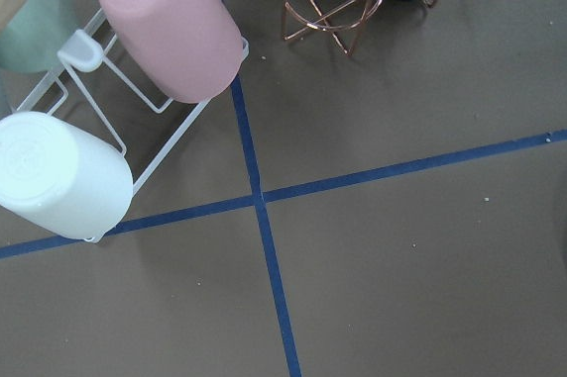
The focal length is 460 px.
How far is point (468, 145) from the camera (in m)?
0.412
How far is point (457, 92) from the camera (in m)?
0.416
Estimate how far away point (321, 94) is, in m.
0.419
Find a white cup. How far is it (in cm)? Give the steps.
Position in the image: (54, 173)
Edge pixels: (32, 222), (78, 129)
Apparent size = √((78 − 32)² + (222 − 129)²) = 104 px
Real size ≈ 6.2 cm
Distance from the camera = focal length × real size / apparent size = 460 × 6.2 / 104 = 27.4 cm
